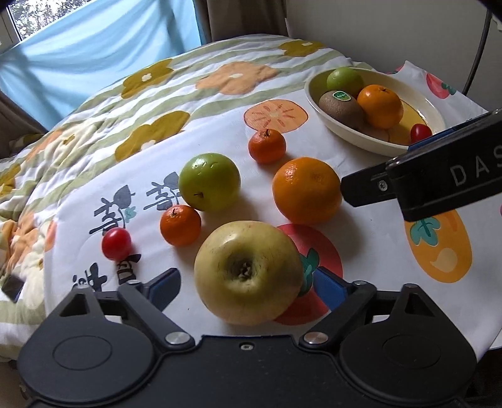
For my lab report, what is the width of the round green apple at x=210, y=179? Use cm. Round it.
About 5 centimetres, judging by the image.

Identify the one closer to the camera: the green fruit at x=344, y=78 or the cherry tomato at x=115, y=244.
Pretty sure it's the cherry tomato.

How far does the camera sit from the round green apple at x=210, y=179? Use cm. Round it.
That's 19 centimetres.

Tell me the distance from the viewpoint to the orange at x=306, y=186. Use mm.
Its depth is about 168 millimetres.

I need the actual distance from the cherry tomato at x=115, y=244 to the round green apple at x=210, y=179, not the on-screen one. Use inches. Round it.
It's about 4 inches.

